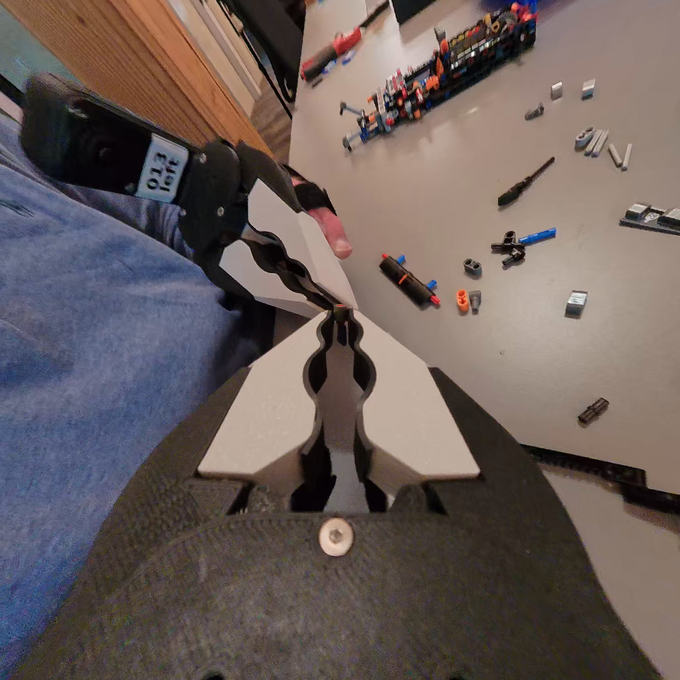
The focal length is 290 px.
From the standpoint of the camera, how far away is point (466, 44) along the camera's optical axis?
34.8 centimetres

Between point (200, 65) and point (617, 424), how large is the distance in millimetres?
886

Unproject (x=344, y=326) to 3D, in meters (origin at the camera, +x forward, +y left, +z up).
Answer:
(0.155, -0.002, 0.007)

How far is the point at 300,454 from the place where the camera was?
0.068m

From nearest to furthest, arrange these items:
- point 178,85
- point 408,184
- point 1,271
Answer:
point 1,271 < point 408,184 < point 178,85

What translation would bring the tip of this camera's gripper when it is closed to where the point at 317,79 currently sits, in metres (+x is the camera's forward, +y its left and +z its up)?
(0.544, 0.055, 0.620)

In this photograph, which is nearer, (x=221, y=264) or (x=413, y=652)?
(x=413, y=652)

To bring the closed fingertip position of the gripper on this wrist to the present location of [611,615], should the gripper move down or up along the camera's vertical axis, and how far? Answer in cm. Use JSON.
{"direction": "down", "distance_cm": 5.8}

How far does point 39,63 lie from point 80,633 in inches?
135.27

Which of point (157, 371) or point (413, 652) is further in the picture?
point (157, 371)

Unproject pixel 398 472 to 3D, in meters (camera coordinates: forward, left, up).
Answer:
(0.067, -0.014, -0.031)

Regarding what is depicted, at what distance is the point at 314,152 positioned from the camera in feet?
1.656

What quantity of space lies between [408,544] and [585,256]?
23.6 cm

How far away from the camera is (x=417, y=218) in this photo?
298 mm

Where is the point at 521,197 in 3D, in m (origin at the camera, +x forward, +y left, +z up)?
(0.246, -0.157, 0.123)

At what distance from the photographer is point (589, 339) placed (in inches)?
6.85

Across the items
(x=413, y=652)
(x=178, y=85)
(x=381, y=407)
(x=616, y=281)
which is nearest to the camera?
(x=413, y=652)

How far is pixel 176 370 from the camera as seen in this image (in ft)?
0.807

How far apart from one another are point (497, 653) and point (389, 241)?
0.303 m

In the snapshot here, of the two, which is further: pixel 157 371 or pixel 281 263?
pixel 157 371

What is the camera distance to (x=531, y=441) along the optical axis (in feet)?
0.541

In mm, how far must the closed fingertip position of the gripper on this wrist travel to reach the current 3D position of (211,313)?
199

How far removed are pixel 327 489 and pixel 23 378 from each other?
0.218 m

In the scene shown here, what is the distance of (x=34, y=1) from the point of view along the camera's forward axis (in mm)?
454

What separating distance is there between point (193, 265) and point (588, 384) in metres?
0.361

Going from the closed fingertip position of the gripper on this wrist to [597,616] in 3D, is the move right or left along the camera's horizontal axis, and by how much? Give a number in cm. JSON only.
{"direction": "right", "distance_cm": 3.9}

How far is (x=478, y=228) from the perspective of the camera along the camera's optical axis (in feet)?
0.834
